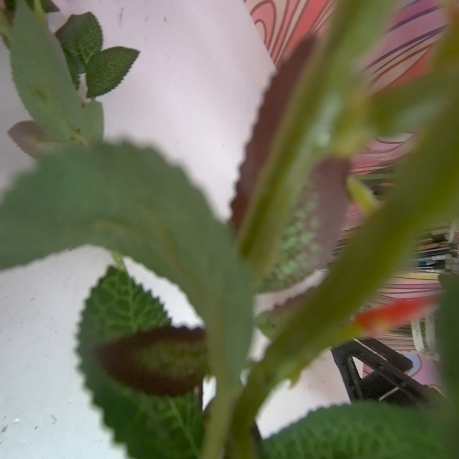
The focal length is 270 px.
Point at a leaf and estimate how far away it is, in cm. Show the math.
Location: (108, 66)
Edges: (87, 94), (123, 47)
Size in pixels = √((123 - 87)² + (94 - 47)²) = 59 px
True size ≈ 3.4 cm
Depth = focal length · true size / size in pixels = 270 · 3.4 / 59 = 15.6 cm
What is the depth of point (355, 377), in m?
0.211
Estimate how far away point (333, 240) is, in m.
0.083
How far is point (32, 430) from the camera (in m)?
0.152
